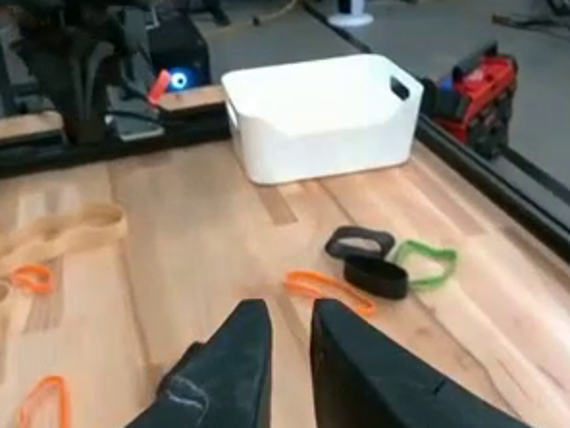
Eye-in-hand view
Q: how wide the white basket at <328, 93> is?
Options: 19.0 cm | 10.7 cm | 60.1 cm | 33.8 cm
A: 19.0 cm
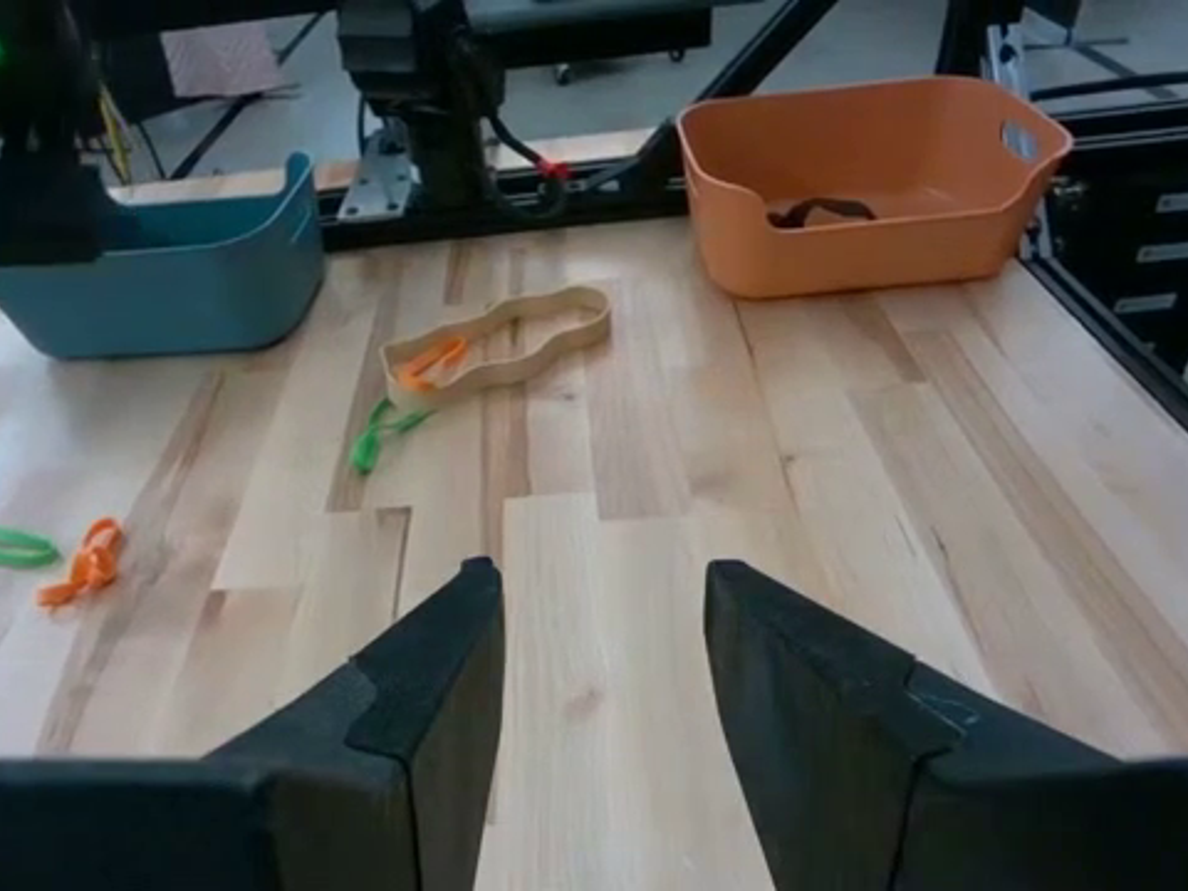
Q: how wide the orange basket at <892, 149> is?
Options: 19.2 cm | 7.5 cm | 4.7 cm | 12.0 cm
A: 19.2 cm
